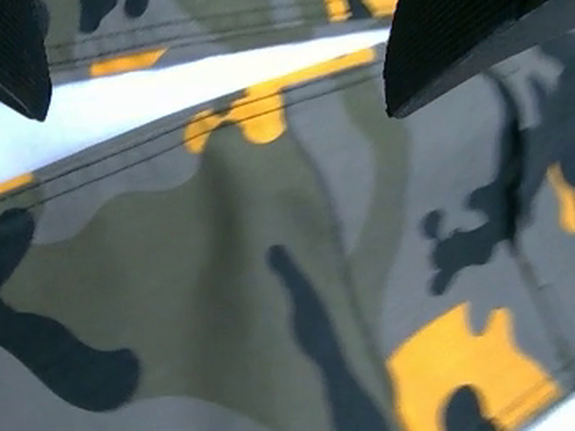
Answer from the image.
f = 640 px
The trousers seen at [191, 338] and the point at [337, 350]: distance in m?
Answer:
0.065
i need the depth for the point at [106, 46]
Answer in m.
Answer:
0.241
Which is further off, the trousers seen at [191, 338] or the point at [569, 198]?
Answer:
point at [569, 198]
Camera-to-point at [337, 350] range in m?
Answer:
0.278
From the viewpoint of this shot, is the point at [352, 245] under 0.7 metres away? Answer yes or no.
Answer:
yes
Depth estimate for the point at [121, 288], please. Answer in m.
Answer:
0.238
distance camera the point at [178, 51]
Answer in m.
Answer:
0.255
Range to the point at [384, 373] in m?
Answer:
0.289
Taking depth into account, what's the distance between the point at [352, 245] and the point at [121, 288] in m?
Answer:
0.102
